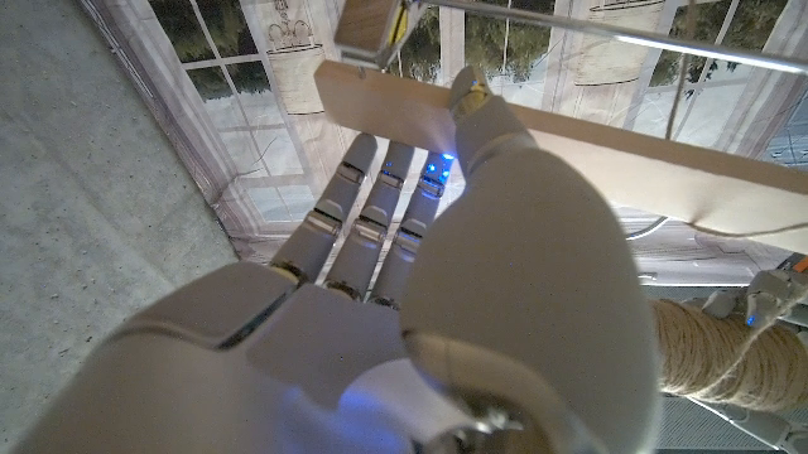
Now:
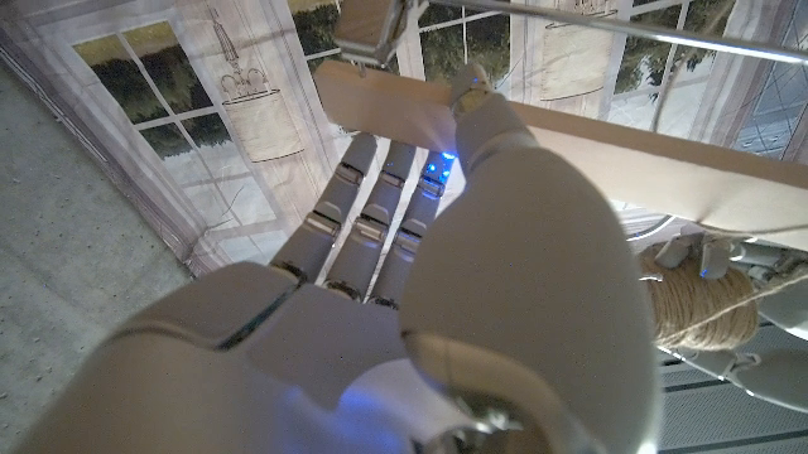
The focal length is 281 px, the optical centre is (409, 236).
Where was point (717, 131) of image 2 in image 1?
[748, 137]
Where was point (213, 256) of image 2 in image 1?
[240, 203]
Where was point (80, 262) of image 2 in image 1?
[122, 189]
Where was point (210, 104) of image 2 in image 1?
[255, 51]
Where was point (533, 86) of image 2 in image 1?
[569, 69]
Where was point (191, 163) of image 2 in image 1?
[230, 108]
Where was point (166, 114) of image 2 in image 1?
[212, 56]
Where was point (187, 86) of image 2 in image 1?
[236, 31]
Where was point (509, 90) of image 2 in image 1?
[545, 70]
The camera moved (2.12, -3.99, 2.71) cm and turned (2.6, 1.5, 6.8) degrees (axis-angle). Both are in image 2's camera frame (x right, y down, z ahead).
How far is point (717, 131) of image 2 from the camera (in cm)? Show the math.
In image 1: (748, 137)
Lens distortion: small
Without the rotation = (748, 137) rotated by (-2.6, -1.5, -6.8) degrees = (712, 117)
Parallax in y = 117 - 131 = -14 px
Pixels from centre = 117 - 236 = -119 px
Depth = (focal length * move down - pixels from centre * move ahead) / parallax = (281 * (-3.99) - (-119) * 2.71) / (-14) = (-1121.19 - (-322.49)) / (-14) = -798.7 / (-14) = 57.1 cm
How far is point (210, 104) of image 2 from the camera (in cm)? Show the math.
In image 1: (255, 51)
Lens distortion: small, but non-square pixels can throw off triangulation
Depth by eye ~ 50.8 cm
